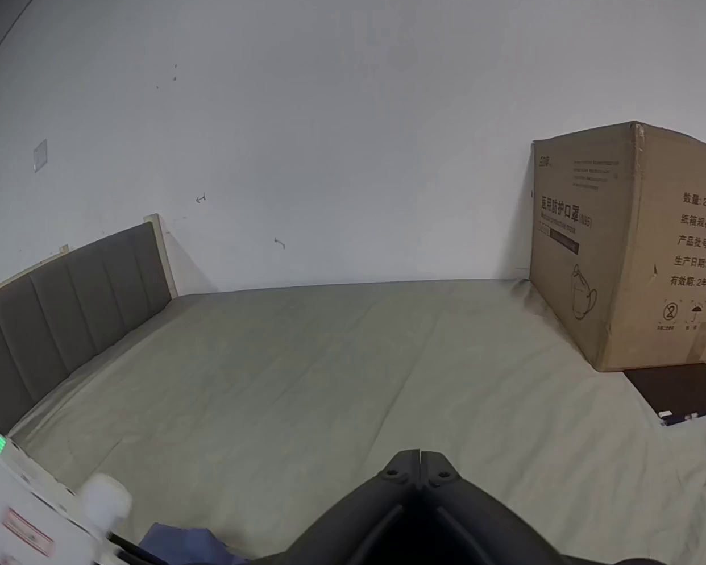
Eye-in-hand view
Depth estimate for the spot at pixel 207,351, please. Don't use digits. Eighty-two centimetres.
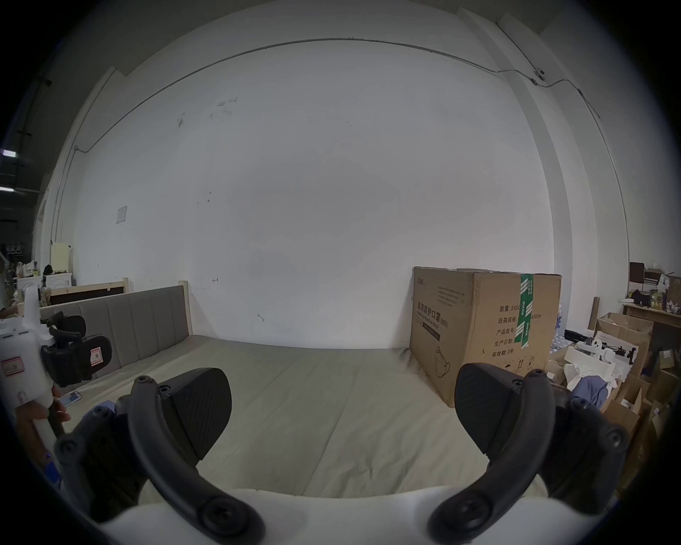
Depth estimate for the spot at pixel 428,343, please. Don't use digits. Eighty-six centimetres.
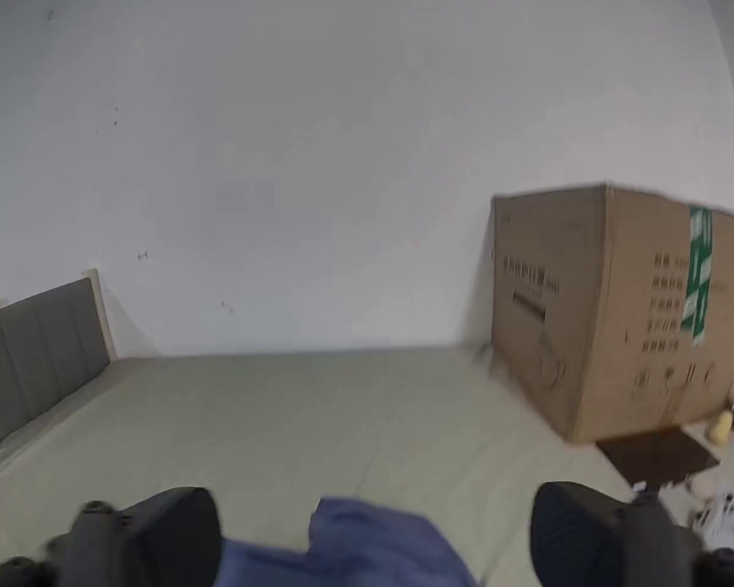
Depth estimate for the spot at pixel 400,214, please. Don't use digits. One hundred nine centimetres.
